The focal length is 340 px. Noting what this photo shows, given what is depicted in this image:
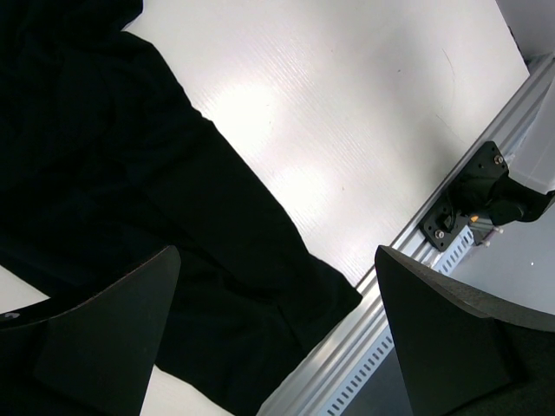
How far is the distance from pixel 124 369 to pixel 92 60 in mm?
309

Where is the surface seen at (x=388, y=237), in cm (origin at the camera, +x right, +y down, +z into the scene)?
(16.5, 3.6, 51.7)

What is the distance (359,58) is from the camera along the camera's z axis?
457 mm

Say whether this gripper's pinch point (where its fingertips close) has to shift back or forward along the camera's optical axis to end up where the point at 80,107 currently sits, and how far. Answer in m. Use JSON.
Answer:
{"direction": "forward", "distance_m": 0.163}

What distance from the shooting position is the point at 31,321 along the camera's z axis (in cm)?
6.8

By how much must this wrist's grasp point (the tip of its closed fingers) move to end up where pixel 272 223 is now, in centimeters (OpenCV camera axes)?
(-0.7, -0.5, 28.0)

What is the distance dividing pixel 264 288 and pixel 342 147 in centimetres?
21.5

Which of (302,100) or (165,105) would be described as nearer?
(165,105)

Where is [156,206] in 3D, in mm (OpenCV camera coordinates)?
(-136, -7, 376)

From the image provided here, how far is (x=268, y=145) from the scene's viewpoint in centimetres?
42.6

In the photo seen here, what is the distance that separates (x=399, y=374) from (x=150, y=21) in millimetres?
613

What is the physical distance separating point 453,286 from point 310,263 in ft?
1.145

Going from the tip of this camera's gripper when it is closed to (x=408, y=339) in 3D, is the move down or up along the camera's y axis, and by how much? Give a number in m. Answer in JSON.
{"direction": "down", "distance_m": 0.025}

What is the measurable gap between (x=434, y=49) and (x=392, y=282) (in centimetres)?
49.7

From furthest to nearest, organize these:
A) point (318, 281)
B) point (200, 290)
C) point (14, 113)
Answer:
point (318, 281), point (200, 290), point (14, 113)

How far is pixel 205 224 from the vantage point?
1.309ft

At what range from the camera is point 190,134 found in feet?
1.239

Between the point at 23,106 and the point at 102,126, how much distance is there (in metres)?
0.067

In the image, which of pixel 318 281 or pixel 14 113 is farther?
pixel 318 281

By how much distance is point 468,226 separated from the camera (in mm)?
577

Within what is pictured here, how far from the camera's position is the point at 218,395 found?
1.436ft

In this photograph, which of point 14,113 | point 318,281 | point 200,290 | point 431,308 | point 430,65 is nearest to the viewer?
point 431,308

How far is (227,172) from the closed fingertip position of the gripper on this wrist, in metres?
0.268

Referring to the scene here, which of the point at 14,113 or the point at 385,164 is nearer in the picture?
the point at 14,113

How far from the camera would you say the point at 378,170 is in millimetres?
494

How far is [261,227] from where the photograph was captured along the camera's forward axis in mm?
425

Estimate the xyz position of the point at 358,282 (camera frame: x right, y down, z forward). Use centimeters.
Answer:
(11.7, 10.4, 50.7)
